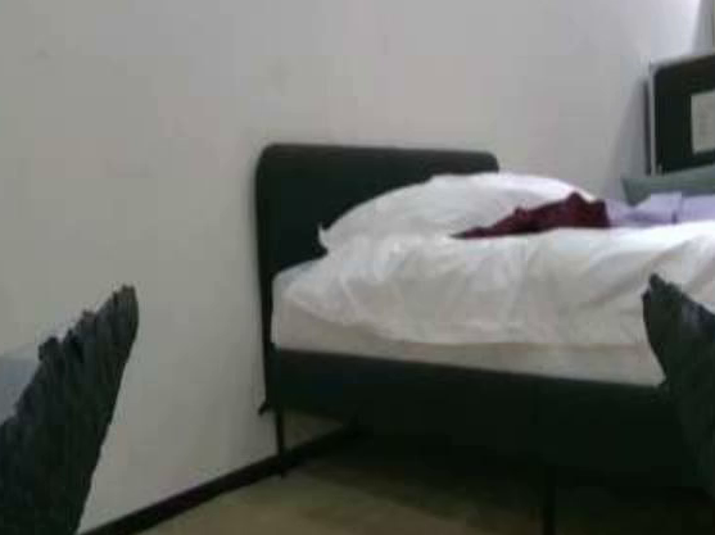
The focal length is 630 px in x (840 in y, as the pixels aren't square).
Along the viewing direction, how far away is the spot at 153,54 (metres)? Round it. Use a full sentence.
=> The camera sees the spot at 153,54 at a depth of 1.8 m.
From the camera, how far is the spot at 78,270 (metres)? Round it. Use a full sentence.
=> As far as I can tell, the spot at 78,270 is 1.6 m from the camera.
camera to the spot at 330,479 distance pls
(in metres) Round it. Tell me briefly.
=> The depth of the spot at 330,479 is 2.0 m.
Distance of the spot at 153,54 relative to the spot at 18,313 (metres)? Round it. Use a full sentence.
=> Measured point to point, the spot at 18,313 and the spot at 153,54 are 0.7 m apart.
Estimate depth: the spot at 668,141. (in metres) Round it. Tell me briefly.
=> The spot at 668,141 sits 4.4 m from the camera.
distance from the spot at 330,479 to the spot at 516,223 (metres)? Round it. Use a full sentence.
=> A string stretched from the spot at 330,479 to the spot at 516,223 would measure 0.8 m.
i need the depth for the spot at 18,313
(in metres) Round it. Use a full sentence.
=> Measured from the camera, the spot at 18,313 is 1.5 m away.
